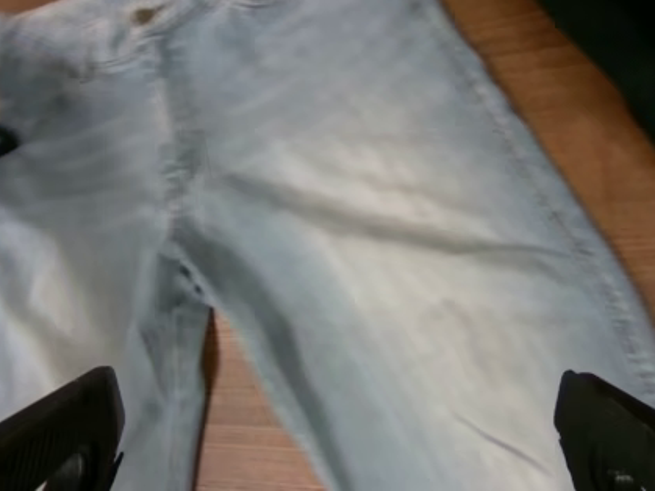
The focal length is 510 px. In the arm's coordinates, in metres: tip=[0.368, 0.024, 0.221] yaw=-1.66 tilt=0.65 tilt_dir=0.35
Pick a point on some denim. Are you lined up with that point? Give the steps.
Denim: pixel (280, 169)
Going straight down, the gripper lands at: (467, 317)
Offset right in the picture ~ -0.132 m
Offset up in the picture ~ 0.103 m
Picture right, in the arm's axes = (cos(yaw), sin(yaw)) = (cos(-1.66), sin(-1.66)) = (-0.089, -0.996)
Picture up, in the arm's axes = (-sin(yaw), cos(yaw)) = (0.996, -0.089)
Move = offset right * picture right + offset up * picture up = -0.132 * (-0.089, -0.996) + 0.103 * (0.996, -0.089) = (0.114, 0.122) m
Target = tip + move = (0.368, 0.024) + (0.114, 0.122) = (0.482, 0.146) m
Distance to move = sqrt(0.114**2 + 0.122**2) = 0.167 m
Lined up (within 0.02 m)? 0.167 >= 0.02, so no
